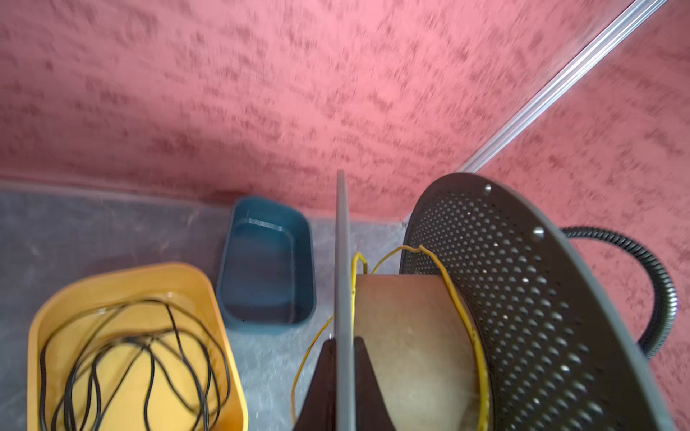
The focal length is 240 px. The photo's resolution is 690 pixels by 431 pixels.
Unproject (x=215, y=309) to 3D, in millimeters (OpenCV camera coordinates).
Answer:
(-176, 124, 335)

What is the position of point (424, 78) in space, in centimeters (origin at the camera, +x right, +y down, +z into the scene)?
(16.1, -24.7, 47.2)

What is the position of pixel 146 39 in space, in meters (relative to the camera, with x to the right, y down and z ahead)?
(-0.236, -0.198, 0.293)

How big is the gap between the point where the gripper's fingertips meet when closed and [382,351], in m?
0.019

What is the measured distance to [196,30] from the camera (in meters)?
0.301

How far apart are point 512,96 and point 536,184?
0.759ft

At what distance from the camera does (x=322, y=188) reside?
0.621m

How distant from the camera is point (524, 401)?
8.3 centimetres

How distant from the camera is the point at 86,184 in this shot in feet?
1.345

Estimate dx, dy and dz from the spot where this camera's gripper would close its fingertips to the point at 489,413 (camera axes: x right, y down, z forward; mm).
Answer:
(61, 25, 4)

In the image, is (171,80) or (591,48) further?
(591,48)

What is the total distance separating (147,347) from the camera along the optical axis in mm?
314

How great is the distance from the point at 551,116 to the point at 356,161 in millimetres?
544

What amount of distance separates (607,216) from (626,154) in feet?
0.436

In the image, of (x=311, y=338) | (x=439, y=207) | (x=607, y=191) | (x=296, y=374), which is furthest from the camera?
(x=607, y=191)

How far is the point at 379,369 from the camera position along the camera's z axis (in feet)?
0.316

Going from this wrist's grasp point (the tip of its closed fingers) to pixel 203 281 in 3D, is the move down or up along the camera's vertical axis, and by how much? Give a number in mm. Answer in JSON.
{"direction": "down", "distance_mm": 41}

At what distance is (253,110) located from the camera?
40.4 cm

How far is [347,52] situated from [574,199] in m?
0.642

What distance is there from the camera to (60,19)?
0.849ft

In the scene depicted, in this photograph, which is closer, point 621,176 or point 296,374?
point 296,374

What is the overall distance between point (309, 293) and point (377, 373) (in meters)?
0.369

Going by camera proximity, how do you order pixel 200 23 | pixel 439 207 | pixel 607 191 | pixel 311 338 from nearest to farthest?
pixel 439 207 < pixel 200 23 < pixel 311 338 < pixel 607 191

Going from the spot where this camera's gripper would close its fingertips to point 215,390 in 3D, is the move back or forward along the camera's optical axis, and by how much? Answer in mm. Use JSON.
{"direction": "forward", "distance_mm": 237}

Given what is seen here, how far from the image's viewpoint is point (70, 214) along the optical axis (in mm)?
363

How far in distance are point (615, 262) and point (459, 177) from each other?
69.8 centimetres
